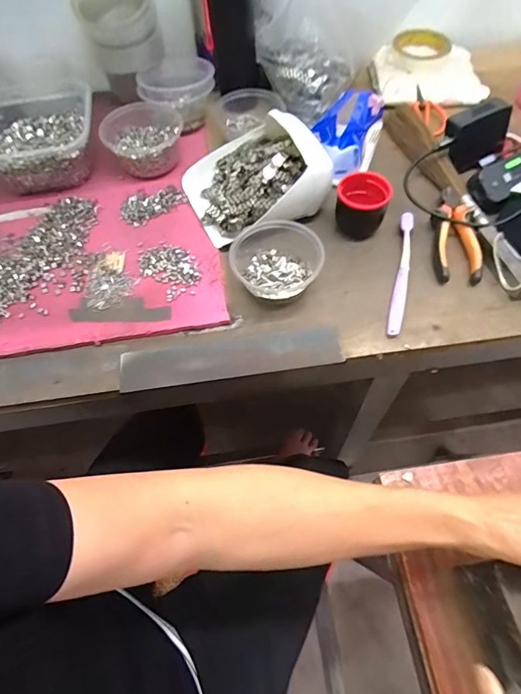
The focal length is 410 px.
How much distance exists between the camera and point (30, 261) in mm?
524

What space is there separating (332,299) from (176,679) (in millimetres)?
433

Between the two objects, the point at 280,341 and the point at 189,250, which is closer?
the point at 280,341

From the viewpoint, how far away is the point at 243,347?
1.526ft

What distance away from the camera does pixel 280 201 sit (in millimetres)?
501

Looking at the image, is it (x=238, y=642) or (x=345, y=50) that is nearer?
(x=238, y=642)

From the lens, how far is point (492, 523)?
28.3 centimetres

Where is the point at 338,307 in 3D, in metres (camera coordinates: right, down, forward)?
(0.094, -0.048, 0.498)

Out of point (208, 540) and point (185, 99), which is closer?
point (208, 540)

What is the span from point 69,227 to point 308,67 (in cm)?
41.8

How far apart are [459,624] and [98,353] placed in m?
0.448

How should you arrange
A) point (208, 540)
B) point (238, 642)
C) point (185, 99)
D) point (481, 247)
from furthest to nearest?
point (185, 99) > point (481, 247) > point (238, 642) > point (208, 540)

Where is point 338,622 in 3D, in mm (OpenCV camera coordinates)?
(174, 616, 919)

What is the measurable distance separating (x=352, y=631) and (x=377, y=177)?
914mm

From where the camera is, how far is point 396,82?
672 millimetres

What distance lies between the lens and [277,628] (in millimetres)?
453

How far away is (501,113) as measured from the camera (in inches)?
21.31

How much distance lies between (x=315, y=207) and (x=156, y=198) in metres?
0.216

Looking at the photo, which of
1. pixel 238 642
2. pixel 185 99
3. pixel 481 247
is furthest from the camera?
pixel 185 99

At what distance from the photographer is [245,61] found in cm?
65.8

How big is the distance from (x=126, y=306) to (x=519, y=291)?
45.9cm

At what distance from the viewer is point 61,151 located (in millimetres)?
536

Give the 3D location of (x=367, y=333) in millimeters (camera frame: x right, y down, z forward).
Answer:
(124, -15, 477)
